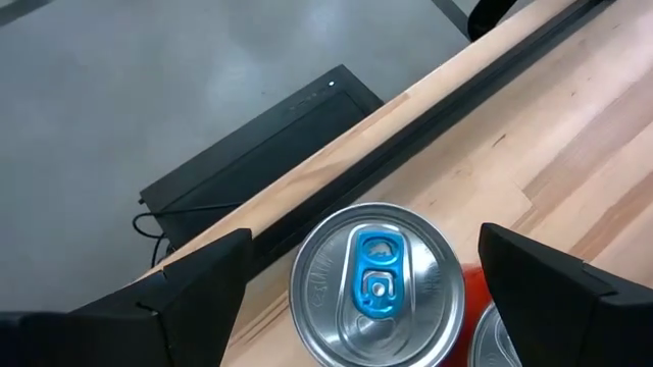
(1) From where this photo was taken, how far away is the spot at (186, 170) (centimeters)?
Solution: About 65.3 centimeters.
(2) From where this photo was taken, how far away is the spot at (224, 222) (centimeters)?
Solution: About 22.6 centimeters.
(3) From where this photo was taken, how far away is the spot at (67, 158) (centimeters)?
Solution: About 112.6 centimeters.
(4) From where this photo was taken, how far away is the spot at (24, 102) (centimeters)?
Solution: About 116.3 centimeters.
(5) From where this photo was taken, how far away is the spot at (273, 157) (centimeters)?
Solution: About 66.2 centimeters.
(6) From where this photo was taken, how far away is the spot at (557, 220) (centimeters)?
Solution: About 24.4 centimeters.
(7) What's the camera depth reading for the spot at (244, 46) (centimeters)?
Solution: Maybe 127.1 centimeters.
(8) Please estimate how far the spot at (24, 102) lies from the spot at (186, 170). Answer in centimeters.
Solution: Looks like 98.4 centimeters.
